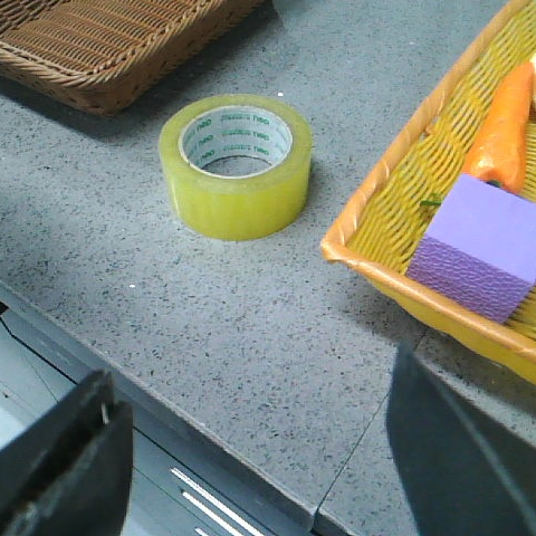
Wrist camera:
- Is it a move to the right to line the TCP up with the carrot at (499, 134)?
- yes
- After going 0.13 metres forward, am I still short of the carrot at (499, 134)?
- yes
